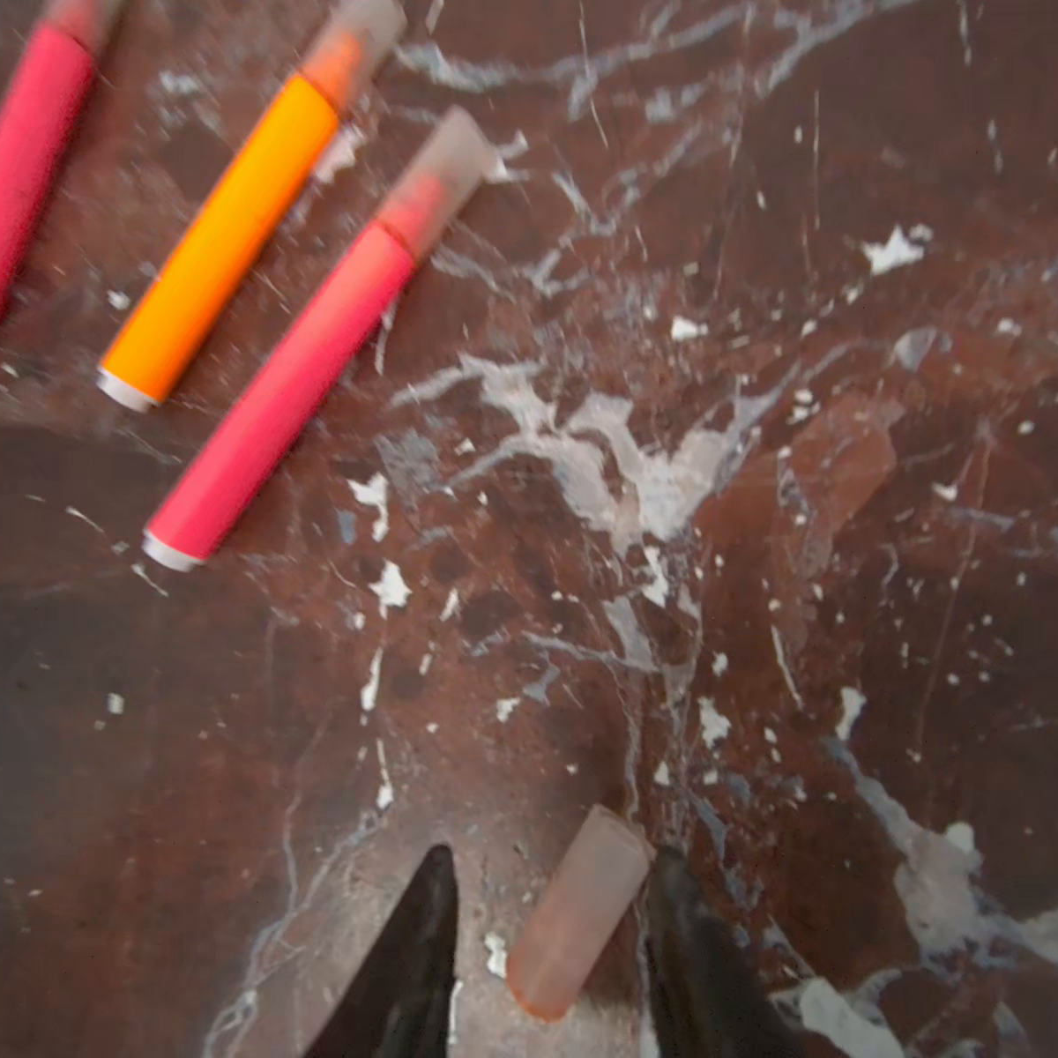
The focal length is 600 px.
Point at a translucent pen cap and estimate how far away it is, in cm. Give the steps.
Position in the image: (452, 163)
Edge pixels: (397, 237), (478, 128)
Apparent size = √((478 - 397)² + (237 - 128)²) = 136 px
Real size ≈ 3.5 cm
Depth = focal length × real size / apparent size = 600 × 3.5 / 136 = 15.4 cm
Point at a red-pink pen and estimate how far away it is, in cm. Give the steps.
Position in the image: (252, 438)
Edge pixels: (162, 563), (477, 127)
Apparent size = √((477 - 162)² + (563 - 127)²) = 538 px
Real size ≈ 13.3 cm
Depth = focal length × real size / apparent size = 600 × 13.3 / 538 = 14.8 cm
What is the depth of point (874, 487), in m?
0.132
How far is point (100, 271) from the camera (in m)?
0.188
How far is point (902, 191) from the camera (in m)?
0.142
